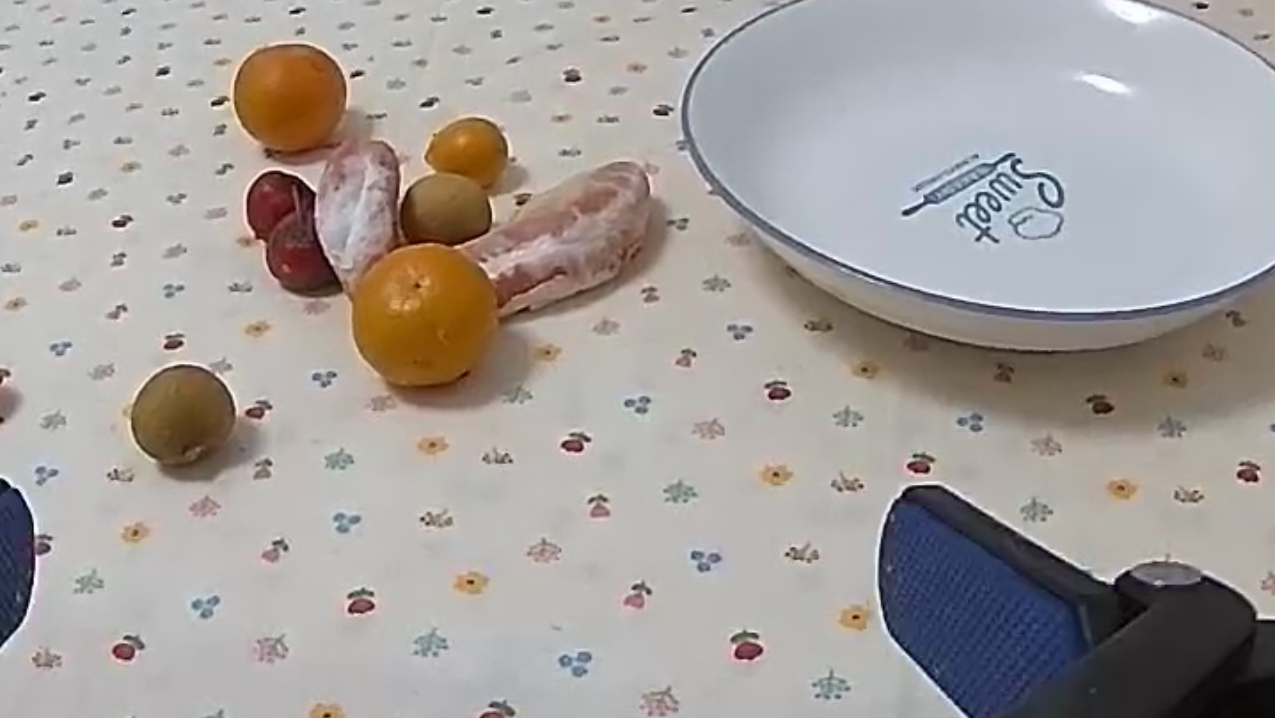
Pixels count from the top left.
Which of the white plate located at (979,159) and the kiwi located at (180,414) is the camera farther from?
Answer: The white plate.
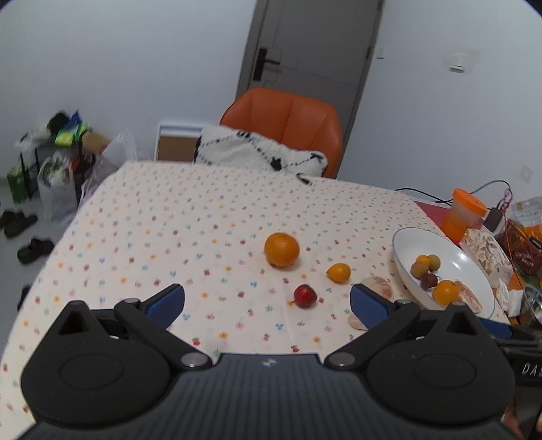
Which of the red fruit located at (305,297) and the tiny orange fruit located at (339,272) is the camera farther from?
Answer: The tiny orange fruit.
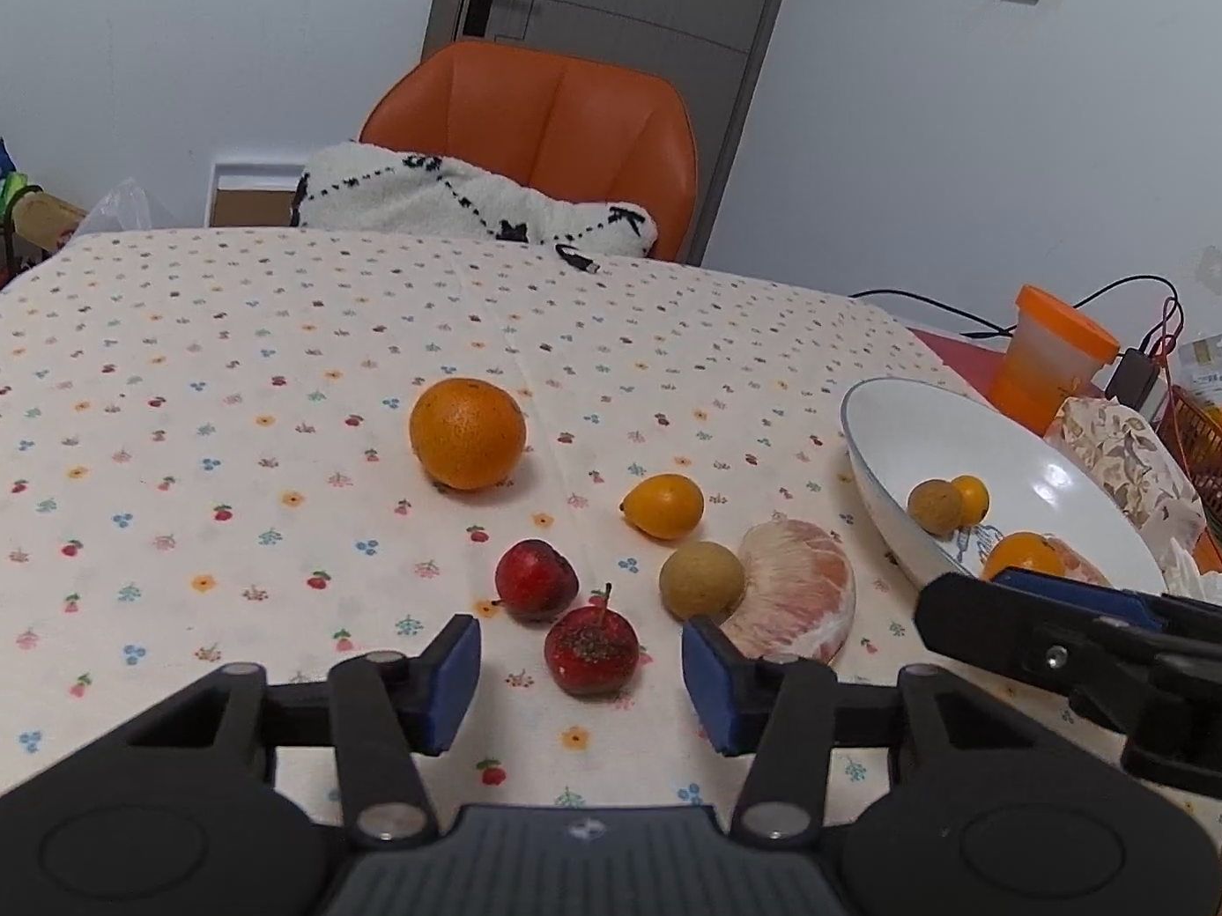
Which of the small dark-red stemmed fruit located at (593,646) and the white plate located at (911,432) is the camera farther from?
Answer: The white plate.
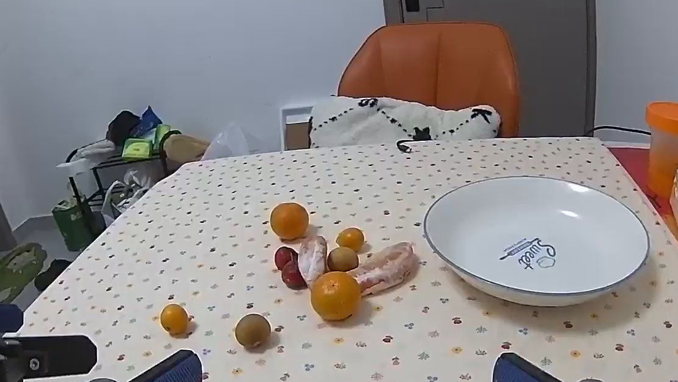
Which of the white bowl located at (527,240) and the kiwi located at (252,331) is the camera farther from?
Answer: The white bowl.
